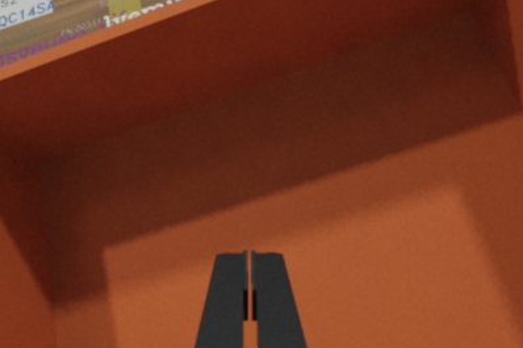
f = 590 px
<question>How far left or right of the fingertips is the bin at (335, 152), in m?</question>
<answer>My estimate is 0.045 m right.</answer>
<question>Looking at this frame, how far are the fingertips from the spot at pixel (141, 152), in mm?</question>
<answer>roughly 175 mm</answer>
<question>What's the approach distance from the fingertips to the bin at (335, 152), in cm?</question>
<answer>Estimated 13.3 cm.</answer>
